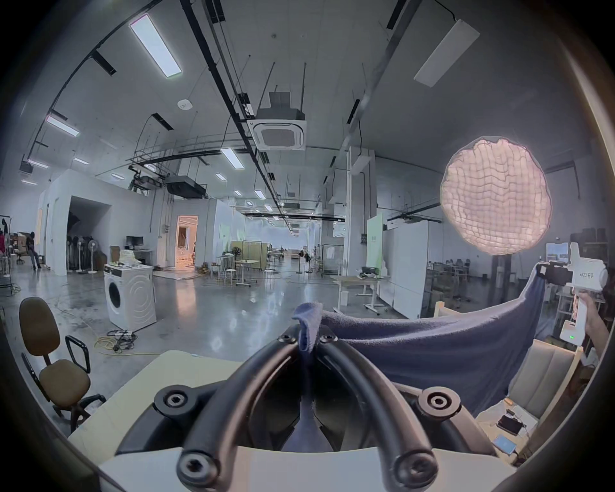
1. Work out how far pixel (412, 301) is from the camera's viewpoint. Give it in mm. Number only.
2831
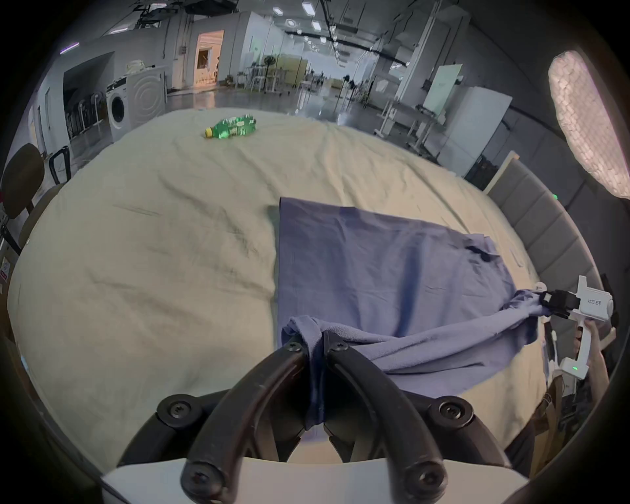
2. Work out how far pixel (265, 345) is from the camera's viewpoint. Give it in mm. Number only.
164
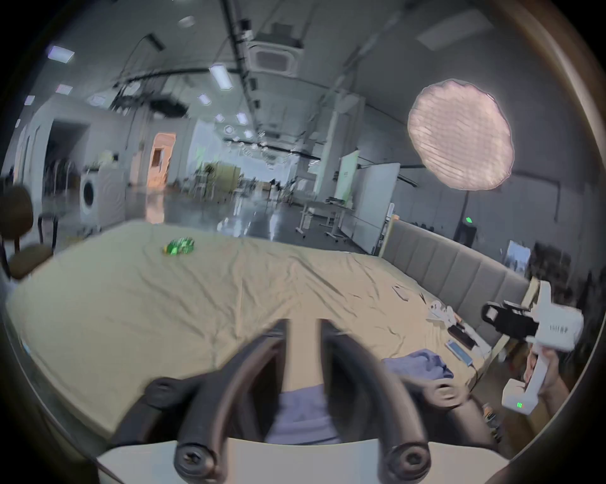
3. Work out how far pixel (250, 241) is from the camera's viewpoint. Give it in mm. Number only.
1099
